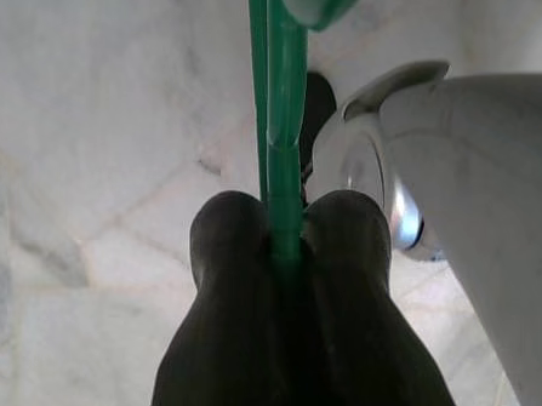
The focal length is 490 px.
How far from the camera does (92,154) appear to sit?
22.26 inches

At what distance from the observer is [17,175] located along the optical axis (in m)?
0.577

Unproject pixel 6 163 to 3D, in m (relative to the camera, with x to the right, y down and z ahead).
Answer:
(-0.320, -0.049, 0.568)

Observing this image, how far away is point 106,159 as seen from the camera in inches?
22.33

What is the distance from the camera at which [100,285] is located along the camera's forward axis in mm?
611

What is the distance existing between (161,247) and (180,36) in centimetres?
25.3

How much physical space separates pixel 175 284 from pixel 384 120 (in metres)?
0.373

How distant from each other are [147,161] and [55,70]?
0.479ft

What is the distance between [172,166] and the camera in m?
0.571

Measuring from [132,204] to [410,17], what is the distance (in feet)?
1.264

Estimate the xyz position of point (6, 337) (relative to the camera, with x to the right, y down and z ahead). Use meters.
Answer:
(-0.356, 0.181, 0.623)

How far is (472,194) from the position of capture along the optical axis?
0.176 meters

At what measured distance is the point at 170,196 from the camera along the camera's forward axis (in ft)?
1.904

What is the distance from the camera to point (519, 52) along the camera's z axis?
0.569 meters
